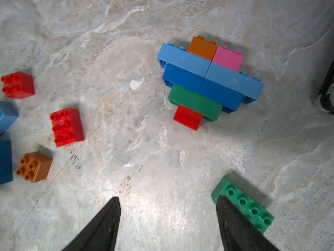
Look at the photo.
Prompt: Is the green brick at pixel (x=247, y=204) sitting left or right of the fingertips? Use a full sentence.
Response: Compared with the jaws, the green brick at pixel (x=247, y=204) is off to the right.

Prompt: Approach-axis distance from fingertips to the green brick at pixel (x=247, y=204), please. I need it in mm. Roughly is fine. Use a full sentence.
Response: The axial distance from the jaws to the green brick at pixel (x=247, y=204) is 47 mm.

